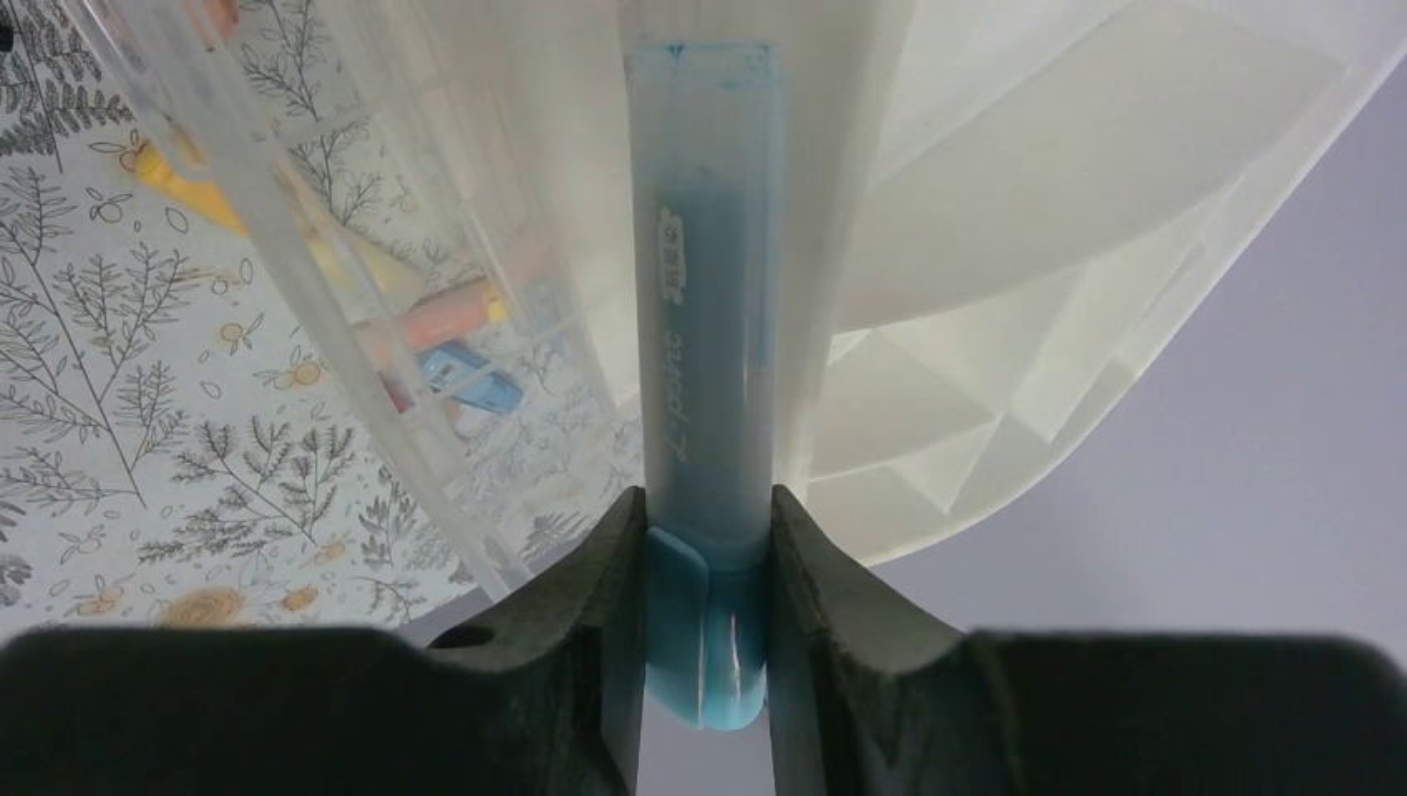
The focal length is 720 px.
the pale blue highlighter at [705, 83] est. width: 2.0 centimeters
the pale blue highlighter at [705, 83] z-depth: 8.9 centimeters
